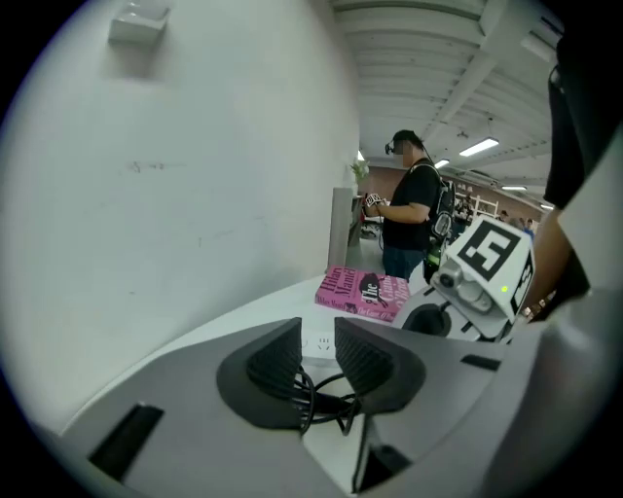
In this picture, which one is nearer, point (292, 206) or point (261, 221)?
point (261, 221)

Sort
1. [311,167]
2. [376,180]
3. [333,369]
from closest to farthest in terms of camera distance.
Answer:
[333,369]
[311,167]
[376,180]

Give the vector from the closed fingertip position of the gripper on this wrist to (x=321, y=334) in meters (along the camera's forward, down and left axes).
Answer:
(0.136, 0.102, -0.007)

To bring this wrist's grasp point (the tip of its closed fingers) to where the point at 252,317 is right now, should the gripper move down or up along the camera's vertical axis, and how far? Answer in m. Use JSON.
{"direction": "down", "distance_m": 0.103}

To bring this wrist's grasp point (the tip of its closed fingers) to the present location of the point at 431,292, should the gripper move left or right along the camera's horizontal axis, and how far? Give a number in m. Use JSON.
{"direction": "right", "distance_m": 0.143}

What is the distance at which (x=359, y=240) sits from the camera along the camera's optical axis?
5.954 ft

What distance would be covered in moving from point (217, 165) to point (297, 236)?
1.395 ft

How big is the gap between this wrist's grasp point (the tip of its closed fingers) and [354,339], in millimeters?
37

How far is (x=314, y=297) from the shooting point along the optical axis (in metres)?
0.381

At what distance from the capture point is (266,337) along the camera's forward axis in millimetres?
69

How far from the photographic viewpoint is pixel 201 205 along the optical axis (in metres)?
0.244

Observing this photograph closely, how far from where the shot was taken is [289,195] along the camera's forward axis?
0.521 m

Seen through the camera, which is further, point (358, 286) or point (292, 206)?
point (292, 206)

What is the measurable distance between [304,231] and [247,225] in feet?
1.119

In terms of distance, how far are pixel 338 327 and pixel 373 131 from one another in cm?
406.8

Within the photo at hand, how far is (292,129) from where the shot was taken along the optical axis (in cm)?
43.7

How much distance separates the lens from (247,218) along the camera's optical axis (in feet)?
1.205

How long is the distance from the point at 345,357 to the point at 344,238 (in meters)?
0.993

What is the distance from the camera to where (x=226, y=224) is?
0.311 meters

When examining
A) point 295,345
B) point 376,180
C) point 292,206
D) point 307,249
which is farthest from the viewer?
point 376,180

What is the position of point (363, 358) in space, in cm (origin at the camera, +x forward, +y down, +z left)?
(6.6, 5.9, -2.7)

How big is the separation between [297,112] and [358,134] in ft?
4.938

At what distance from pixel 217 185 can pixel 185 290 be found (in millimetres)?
229

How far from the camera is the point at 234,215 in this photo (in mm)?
326

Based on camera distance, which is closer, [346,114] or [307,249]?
[307,249]

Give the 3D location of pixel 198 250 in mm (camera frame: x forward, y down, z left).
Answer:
(256, 3, 237)

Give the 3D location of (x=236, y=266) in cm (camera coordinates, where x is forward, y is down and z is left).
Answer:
(36.0, 4.8, 20.5)
